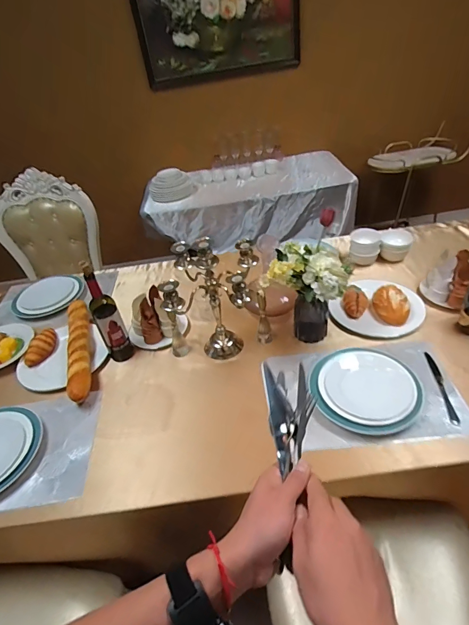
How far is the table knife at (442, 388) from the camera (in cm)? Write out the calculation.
Edges: (428, 352), (456, 425)
Physical size across the line of sight ~ 19.9 cm
Size in the image = sqrt((456 - 428)**2 + (425 - 352)**2) = 78 px
Focal length ~ 370 px
Depth = focal length * physical size / size in the image = 370 * 19.9 / 78 = 94.4 cm
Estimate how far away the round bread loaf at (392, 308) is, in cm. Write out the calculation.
Edges: (390, 284), (390, 325)
Physical size across the line of sight ~ 12.8 cm
Size in the image = 325 - 284 = 41 px
Depth = focal length * physical size / size in the image = 370 * 12.8 / 41 = 115.5 cm
